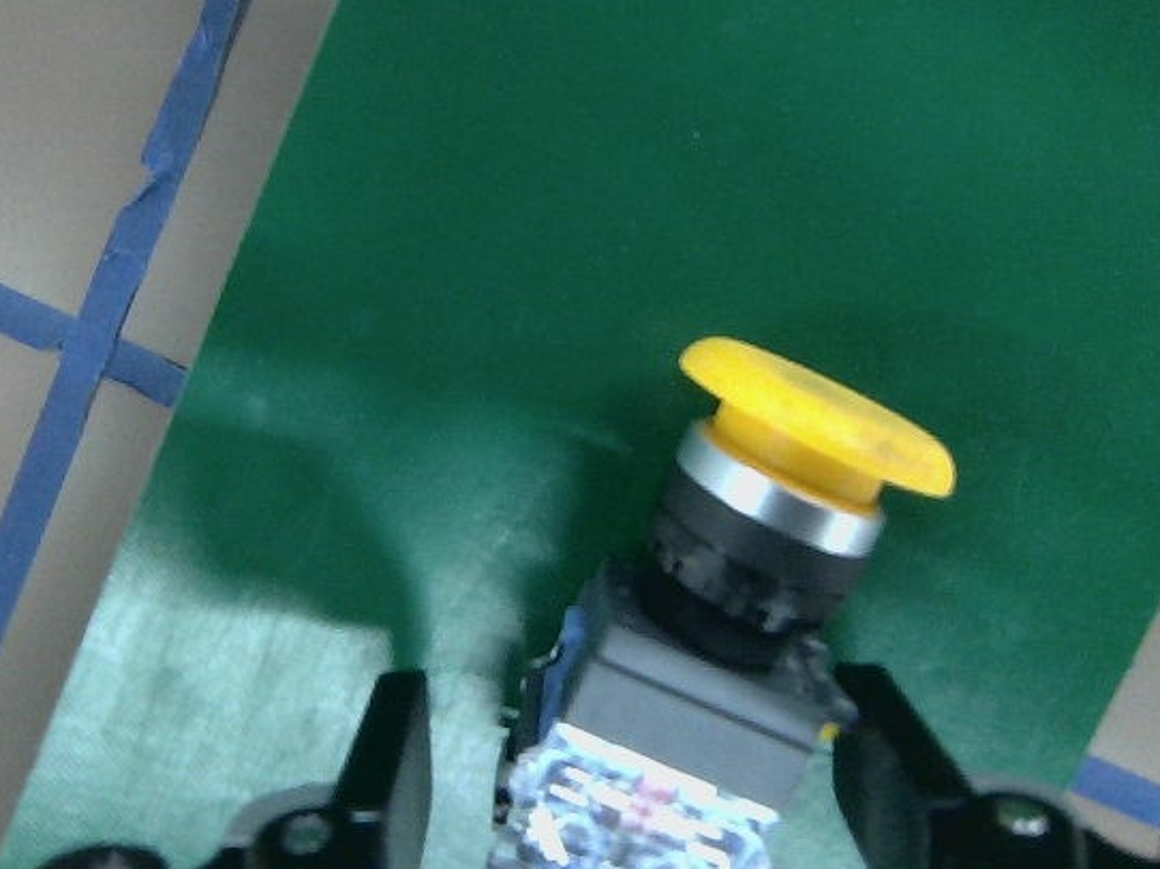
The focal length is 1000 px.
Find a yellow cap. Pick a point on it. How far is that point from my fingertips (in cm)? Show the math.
Where the fingertips would meet: pixel (627, 713), depth ≈ 16.0 cm
Yellow cap: pixel (814, 435), depth ≈ 13.0 cm
Forward = object depth - fingertip depth = 13.0 - 16.0 = -3.0 cm
Right of the fingertips ≈ 2.2 cm
Down from the fingertips ≈ -4.7 cm
Total distance = sqrt(forward^2 + right^2 + down^2) = sqrt((-3.0)^2 + 2.2^2 + (-4.7)^2) = 6.0 cm
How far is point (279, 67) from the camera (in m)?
0.212
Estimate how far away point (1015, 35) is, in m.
0.144
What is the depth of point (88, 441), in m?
0.220
